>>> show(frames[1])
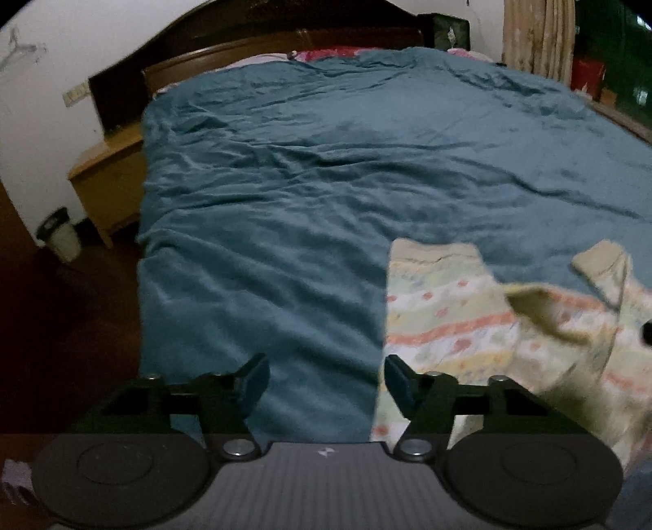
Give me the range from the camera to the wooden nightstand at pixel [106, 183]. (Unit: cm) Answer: About 109.6 cm.
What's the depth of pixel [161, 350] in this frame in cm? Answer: About 25.8 cm.
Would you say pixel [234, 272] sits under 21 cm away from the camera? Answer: No.
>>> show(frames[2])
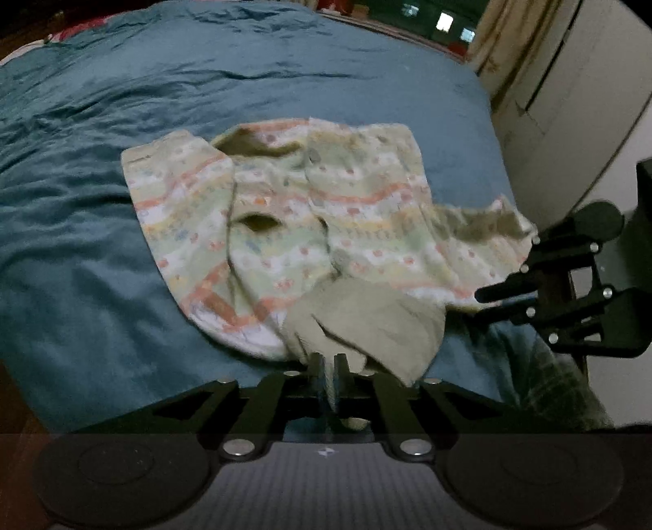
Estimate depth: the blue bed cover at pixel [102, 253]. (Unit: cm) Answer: About 22.3 cm.
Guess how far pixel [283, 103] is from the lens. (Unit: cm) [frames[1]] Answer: About 85.5 cm.
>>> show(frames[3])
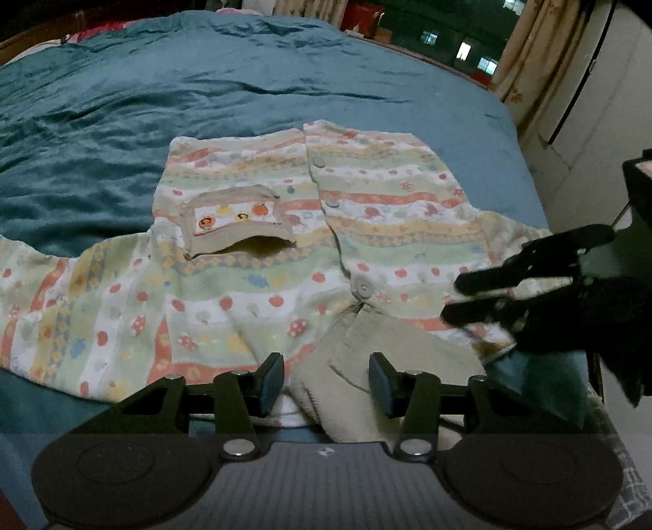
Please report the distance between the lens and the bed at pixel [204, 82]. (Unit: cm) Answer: About 41.6 cm.
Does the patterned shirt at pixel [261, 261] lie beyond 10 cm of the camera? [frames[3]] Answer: Yes.
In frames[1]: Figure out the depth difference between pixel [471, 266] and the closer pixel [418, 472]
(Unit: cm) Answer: About 22.5 cm.
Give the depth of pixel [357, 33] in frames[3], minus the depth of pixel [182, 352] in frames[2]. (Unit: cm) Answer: 155.9 cm.
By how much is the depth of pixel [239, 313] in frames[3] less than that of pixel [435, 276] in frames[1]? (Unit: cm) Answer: 10.3 cm.
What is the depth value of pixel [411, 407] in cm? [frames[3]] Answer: About 7.9 cm.
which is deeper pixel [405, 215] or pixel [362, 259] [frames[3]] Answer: Pixel [405, 215].
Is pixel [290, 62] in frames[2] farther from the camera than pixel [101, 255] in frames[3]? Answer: Yes.
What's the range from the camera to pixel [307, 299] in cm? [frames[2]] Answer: About 21.4 cm.
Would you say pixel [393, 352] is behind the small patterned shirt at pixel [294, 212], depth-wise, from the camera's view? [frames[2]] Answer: No.
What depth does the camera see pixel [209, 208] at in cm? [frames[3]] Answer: About 22.3 cm.
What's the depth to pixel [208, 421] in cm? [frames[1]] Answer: About 7.0 cm.
